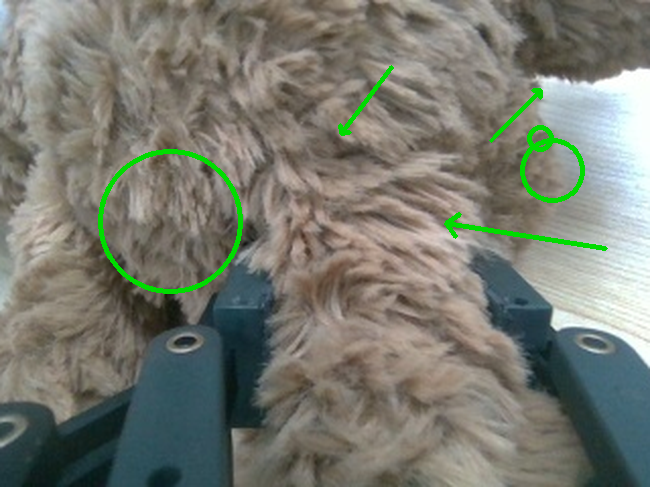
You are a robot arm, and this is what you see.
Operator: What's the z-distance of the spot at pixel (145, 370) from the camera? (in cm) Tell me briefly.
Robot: The spot at pixel (145, 370) sits about 6.5 centimeters away.
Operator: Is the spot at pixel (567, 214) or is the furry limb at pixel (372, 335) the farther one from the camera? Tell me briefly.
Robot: The spot at pixel (567, 214), it's more distant.
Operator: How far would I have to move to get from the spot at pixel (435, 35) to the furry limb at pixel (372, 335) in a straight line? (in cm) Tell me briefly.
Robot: My estimate is 5.5 centimeters.
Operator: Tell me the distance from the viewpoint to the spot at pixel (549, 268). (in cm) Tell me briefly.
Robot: Somewhere near 13.3 centimeters.
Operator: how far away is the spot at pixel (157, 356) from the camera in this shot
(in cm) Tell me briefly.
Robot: That's 6.7 centimeters.
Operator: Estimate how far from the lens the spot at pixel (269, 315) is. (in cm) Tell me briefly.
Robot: The camera is 7.5 centimeters from the spot at pixel (269, 315).
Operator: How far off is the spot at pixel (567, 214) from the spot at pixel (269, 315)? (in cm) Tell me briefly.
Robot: Around 12.3 centimeters.
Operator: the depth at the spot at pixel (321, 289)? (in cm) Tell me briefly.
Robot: 7.4 centimeters.
